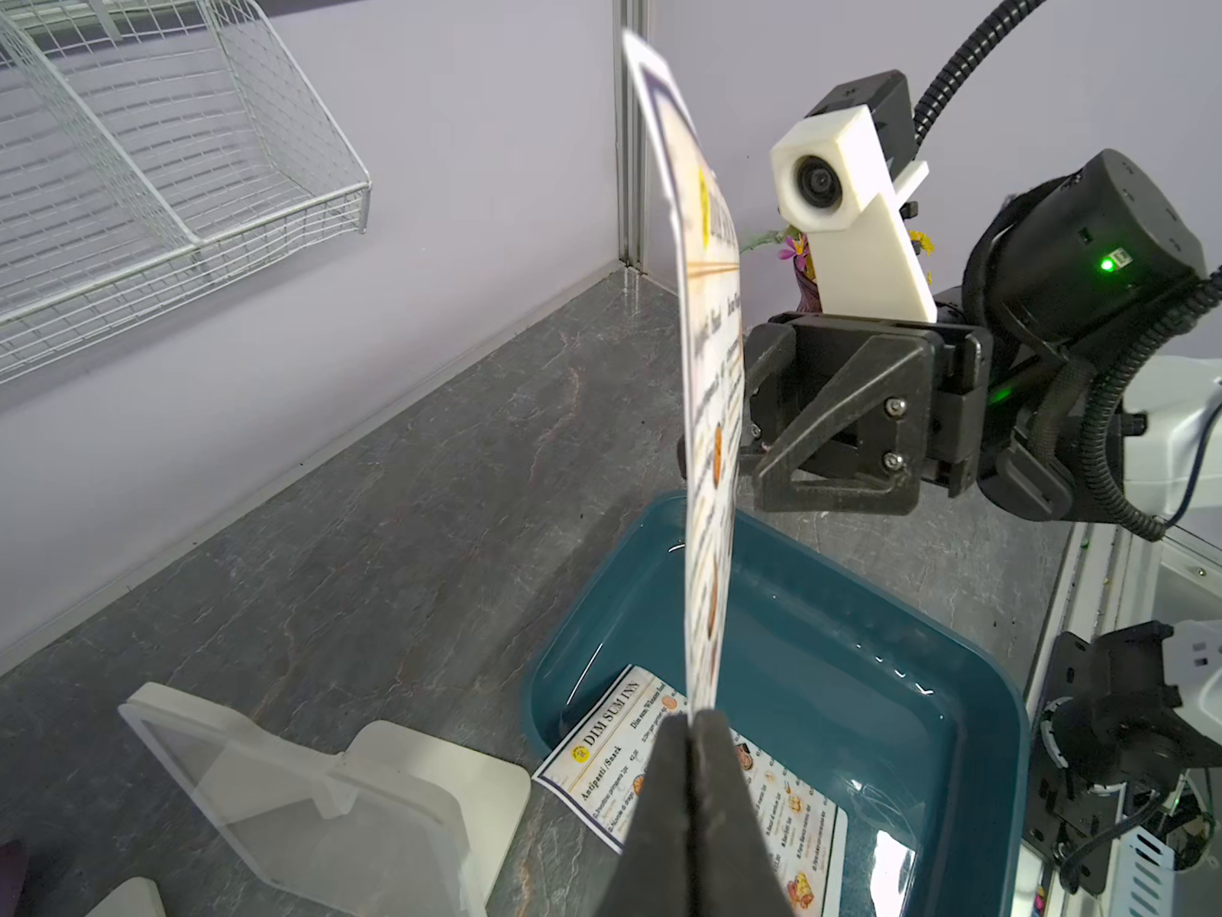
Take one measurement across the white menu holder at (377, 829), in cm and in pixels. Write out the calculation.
Actual size ≈ 23.6 cm
Opposite edges: (142, 741), (501, 863)
Size in pixels = √((501 - 142)² + (863 - 741)²) = 379 px
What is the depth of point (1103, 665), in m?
0.38
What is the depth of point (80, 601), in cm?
47.0
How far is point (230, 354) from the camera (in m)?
0.49
